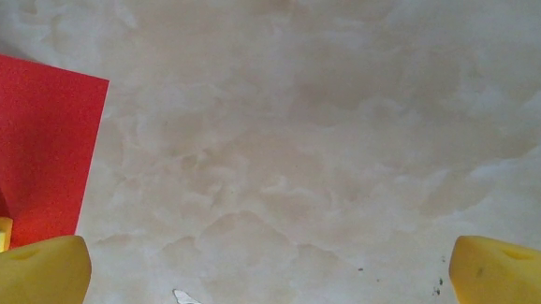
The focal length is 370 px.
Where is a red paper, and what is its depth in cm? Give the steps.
Position in the image: (35, 112)
Edge pixels: (5, 215), (39, 63)
Apparent size = √((39 − 5)² + (215 − 63)²) = 156 px
True size ≈ 9.1 cm
Depth = focal length × true size ÷ apparent size = 370 × 9.1 ÷ 156 = 21.6 cm
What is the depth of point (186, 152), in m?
0.18
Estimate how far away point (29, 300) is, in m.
0.07
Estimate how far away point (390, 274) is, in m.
0.16
